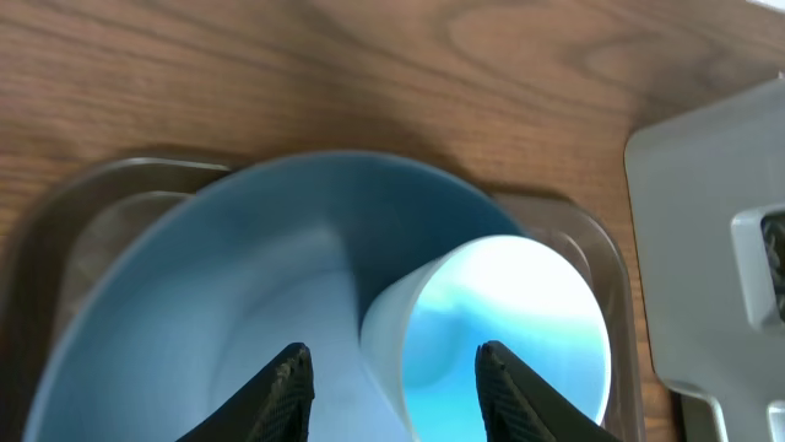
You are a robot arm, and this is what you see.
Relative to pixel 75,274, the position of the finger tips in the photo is lower.
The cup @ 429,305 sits 9.9 centimetres from the gripper's fingertips.
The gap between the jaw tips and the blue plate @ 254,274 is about 10.3 centimetres.
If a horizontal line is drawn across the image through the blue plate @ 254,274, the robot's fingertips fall below it.
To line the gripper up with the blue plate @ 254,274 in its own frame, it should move 6.2 centimetres left and 2.7 centimetres down.
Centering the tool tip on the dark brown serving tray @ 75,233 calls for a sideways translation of 13.2 centimetres left.
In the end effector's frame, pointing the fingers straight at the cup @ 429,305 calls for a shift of 1.7 centimetres right and 4.9 centimetres down.
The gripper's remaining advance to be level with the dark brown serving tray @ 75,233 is 7.3 centimetres.
